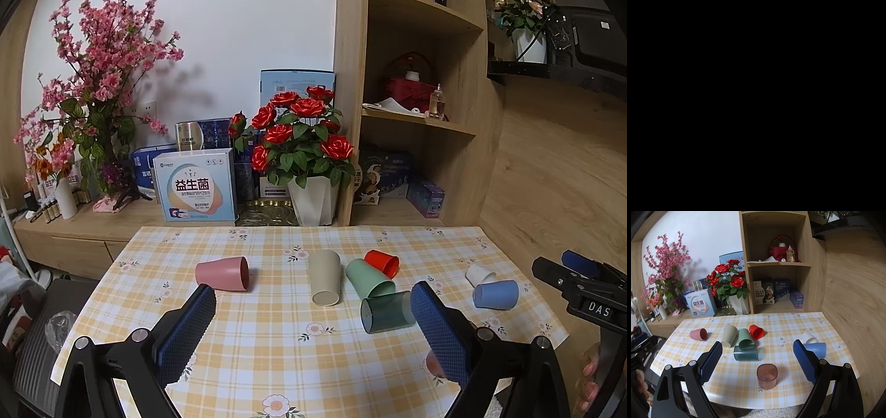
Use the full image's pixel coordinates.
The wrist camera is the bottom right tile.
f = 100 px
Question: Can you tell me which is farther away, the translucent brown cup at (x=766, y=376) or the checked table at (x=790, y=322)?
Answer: the checked table

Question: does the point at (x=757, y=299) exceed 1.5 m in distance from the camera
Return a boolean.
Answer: false

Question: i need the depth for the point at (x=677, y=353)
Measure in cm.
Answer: roughly 42.8 cm

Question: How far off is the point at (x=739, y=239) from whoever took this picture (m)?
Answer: roughly 0.708 m

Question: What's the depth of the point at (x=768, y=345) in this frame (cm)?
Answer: roughly 46.1 cm

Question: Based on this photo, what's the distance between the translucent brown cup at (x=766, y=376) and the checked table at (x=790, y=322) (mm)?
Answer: roughly 378 mm

